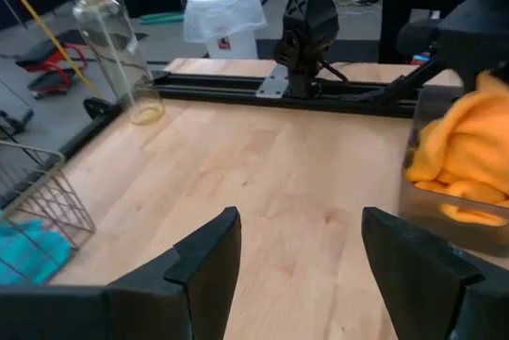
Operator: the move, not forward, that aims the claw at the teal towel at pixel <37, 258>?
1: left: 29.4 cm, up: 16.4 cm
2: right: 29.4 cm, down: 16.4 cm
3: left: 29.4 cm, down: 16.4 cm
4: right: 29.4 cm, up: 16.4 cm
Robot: 3: left: 29.4 cm, down: 16.4 cm
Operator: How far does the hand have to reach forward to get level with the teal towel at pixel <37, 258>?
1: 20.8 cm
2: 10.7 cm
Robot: 1: 20.8 cm
